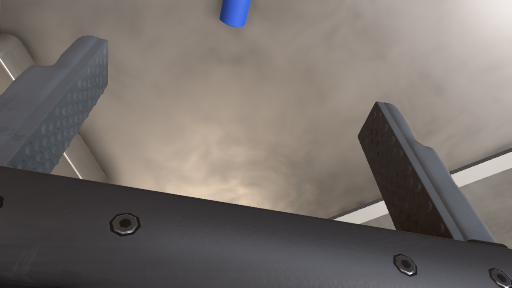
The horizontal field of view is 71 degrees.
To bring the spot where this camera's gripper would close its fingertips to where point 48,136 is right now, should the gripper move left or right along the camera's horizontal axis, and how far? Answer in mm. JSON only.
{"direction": "left", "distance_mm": 51}

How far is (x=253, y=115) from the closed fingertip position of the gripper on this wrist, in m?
0.185

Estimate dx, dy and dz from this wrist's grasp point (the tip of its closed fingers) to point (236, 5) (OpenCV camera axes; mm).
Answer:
(-9, -77, 105)

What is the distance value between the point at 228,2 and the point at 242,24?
1.9cm

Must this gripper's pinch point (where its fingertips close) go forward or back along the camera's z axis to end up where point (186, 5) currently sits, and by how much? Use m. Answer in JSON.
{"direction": "forward", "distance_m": 0.124}

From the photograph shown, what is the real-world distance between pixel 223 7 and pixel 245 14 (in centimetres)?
1.7

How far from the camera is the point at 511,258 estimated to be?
76 mm

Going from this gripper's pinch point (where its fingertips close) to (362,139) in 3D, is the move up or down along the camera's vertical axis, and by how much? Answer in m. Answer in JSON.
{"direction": "down", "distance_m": 0.020}

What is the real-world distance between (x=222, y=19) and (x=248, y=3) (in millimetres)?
22

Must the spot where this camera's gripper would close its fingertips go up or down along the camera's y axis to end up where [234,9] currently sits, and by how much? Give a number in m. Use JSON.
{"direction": "up", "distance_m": 0.075}

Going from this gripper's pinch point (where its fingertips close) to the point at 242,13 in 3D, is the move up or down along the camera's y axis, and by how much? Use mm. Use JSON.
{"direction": "up", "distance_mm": 73}

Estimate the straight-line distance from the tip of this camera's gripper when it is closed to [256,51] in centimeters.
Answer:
15.7

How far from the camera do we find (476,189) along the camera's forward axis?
1.528 metres

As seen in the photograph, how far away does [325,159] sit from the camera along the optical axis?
1.213 ft

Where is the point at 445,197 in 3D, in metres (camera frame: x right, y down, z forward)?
(0.057, 0.016, 0.109)

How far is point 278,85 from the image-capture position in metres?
0.317

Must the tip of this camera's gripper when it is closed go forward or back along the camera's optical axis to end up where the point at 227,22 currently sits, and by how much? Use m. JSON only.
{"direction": "forward", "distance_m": 0.113}

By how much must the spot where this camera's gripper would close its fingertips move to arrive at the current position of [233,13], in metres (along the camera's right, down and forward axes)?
(-0.012, -0.073, 0.108)

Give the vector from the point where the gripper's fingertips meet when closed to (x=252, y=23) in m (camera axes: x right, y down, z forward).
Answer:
(0.002, -0.074, 0.133)

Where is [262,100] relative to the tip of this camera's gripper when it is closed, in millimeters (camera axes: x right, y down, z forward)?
(10, -18, 175)
